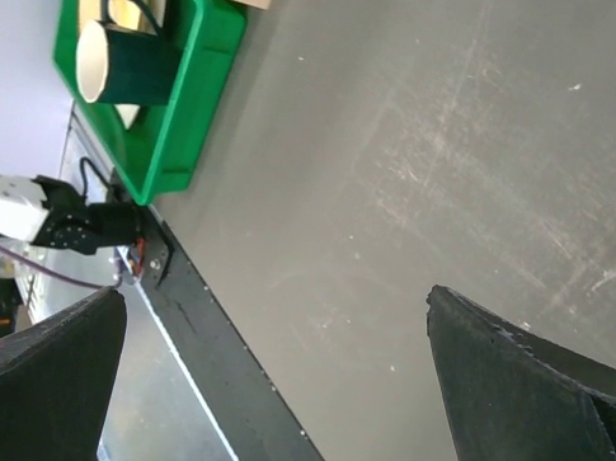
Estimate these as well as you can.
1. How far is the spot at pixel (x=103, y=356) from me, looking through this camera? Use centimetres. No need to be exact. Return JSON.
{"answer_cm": 13}
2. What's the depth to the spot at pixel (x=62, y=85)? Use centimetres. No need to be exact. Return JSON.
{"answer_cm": 82}
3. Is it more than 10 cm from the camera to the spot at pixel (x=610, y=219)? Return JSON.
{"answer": true}
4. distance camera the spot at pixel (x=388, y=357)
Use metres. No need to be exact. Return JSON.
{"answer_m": 0.40}
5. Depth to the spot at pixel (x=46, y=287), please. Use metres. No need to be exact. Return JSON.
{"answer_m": 1.04}
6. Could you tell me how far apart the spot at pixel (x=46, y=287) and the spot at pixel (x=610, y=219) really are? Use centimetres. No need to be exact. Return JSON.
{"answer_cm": 105}
